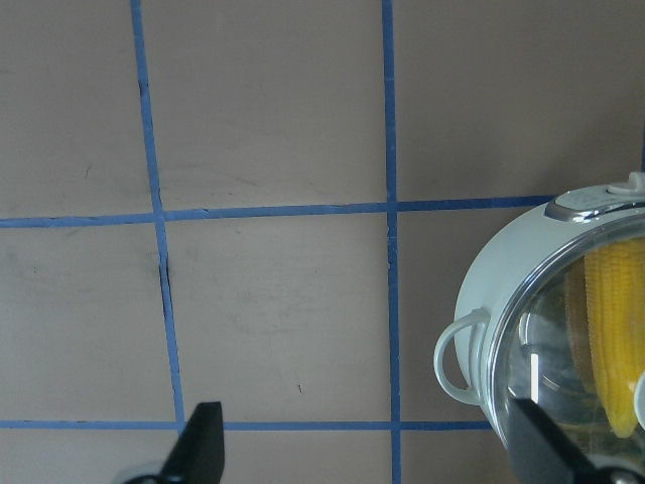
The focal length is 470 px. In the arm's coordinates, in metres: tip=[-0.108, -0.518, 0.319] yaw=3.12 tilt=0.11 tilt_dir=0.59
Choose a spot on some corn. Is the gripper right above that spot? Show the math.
Corn: at (615, 267)
Spot straight below the gripper: (364, 248)
Offset right in the picture ~ 0.199 m
Offset up in the picture ~ 0.000 m
Picture right, in the arm's axes = (cos(yaw), sin(yaw)) = (cos(3.12), sin(3.12)) = (-1.000, 0.022)
Picture up, in the arm's axes = (-sin(yaw), cos(yaw)) = (-0.022, -1.000)
Move = offset right * picture right + offset up * picture up = 0.199 * (-1.000, 0.022) + 0.000 * (-0.022, -1.000) = (-0.199, 0.004) m
Goal = tip + move = (-0.108, -0.518) + (-0.199, 0.004) = (-0.307, -0.514) m
Distance to move = sqrt((-0.199)**2 + 0.004**2) = 0.199 m
Lined up (within 0.02 m)? 0.199 >= 0.02, so no
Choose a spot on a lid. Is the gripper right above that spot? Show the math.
Lid: at (567, 352)
Spot straight below the gripper: (364, 248)
Offset right in the picture ~ 0.190 m
Offset up in the picture ~ -0.092 m
Picture right, in the arm's axes = (cos(yaw), sin(yaw)) = (cos(3.12), sin(3.12)) = (-1.000, 0.022)
Picture up, in the arm's axes = (-sin(yaw), cos(yaw)) = (-0.022, -1.000)
Move = offset right * picture right + offset up * picture up = 0.190 * (-1.000, 0.022) + (-0.092) * (-0.022, -1.000) = (-0.188, 0.096) m
Goal = tip + move = (-0.108, -0.518) + (-0.188, 0.096) = (-0.296, -0.422) m
Distance to move = sqrt((-0.188)**2 + 0.096**2) = 0.211 m
Lined up (within 0.02 m)? 0.211 >= 0.02, so no
